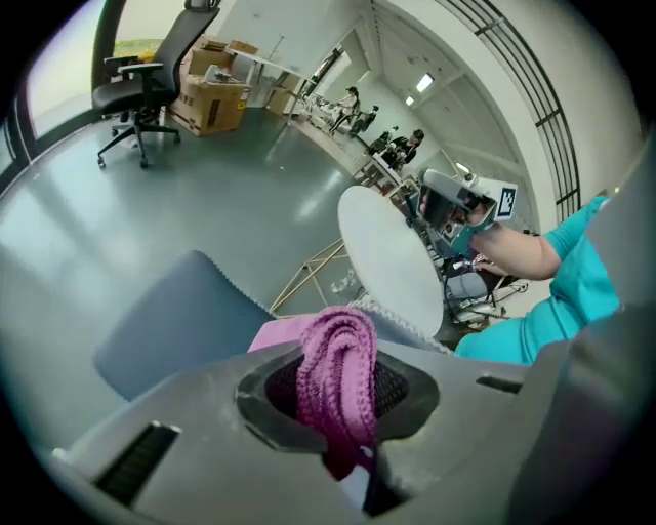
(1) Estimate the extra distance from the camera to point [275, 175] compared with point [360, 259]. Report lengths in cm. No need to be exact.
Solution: 97 cm
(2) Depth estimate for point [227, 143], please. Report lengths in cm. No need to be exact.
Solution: 104 cm
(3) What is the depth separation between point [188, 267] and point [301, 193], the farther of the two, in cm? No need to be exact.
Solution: 110 cm
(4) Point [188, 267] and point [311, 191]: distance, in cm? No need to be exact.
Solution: 140 cm
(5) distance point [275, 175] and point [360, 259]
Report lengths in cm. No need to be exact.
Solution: 136 cm
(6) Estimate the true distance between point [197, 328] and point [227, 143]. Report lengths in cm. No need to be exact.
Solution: 160 cm
